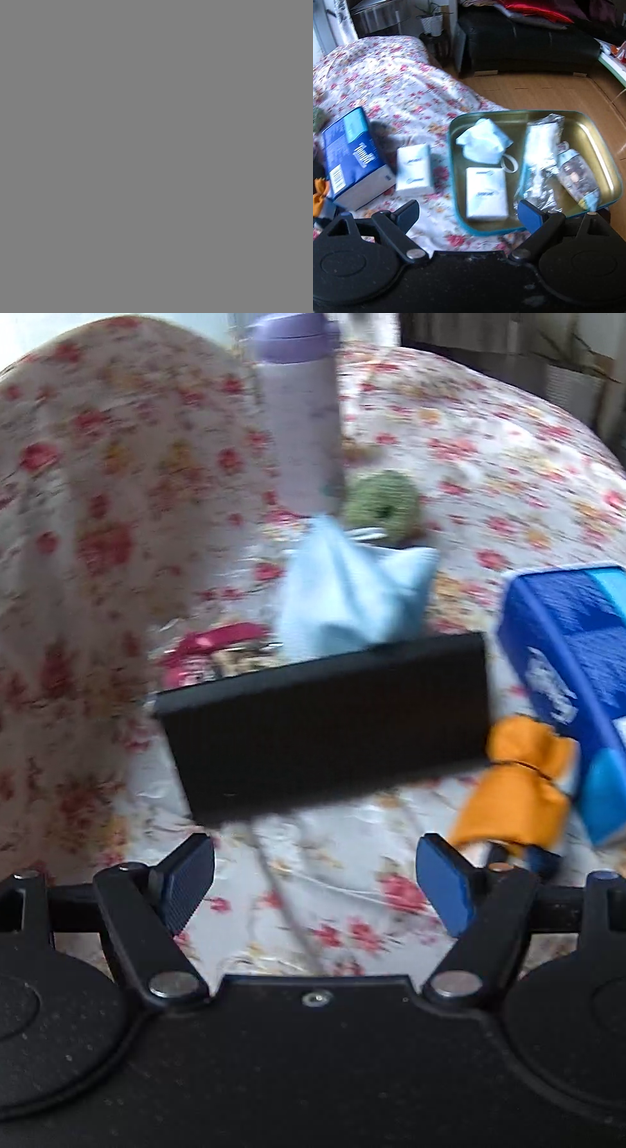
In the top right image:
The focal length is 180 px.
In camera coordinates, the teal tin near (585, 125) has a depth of 33.7 cm.
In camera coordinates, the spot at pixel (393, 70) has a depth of 44.8 cm.
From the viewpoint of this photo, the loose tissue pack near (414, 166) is 25.0 cm away.
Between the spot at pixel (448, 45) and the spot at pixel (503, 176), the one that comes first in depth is the spot at pixel (503, 176).
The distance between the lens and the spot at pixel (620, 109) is 96.0 cm.
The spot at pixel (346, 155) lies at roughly 22.2 cm from the camera.
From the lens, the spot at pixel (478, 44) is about 85.9 cm away.
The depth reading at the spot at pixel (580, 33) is 85.1 cm.
